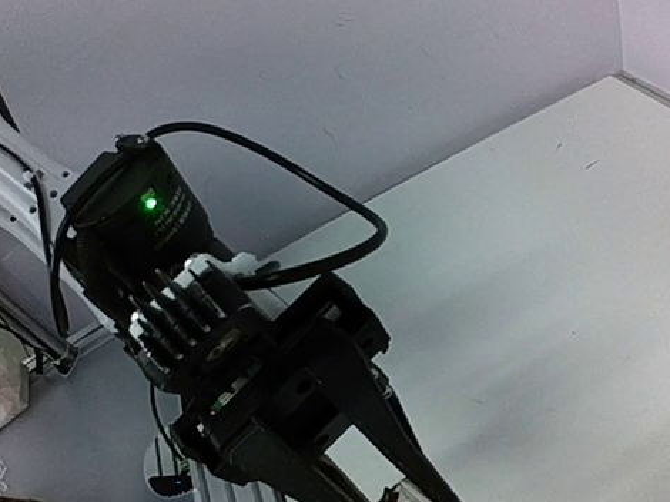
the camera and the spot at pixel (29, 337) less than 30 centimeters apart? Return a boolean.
false
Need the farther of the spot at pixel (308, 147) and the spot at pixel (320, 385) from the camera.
the spot at pixel (308, 147)
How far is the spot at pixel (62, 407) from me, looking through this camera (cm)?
64.3 centimeters
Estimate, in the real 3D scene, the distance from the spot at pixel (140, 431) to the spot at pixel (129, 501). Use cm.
9.4 centimeters
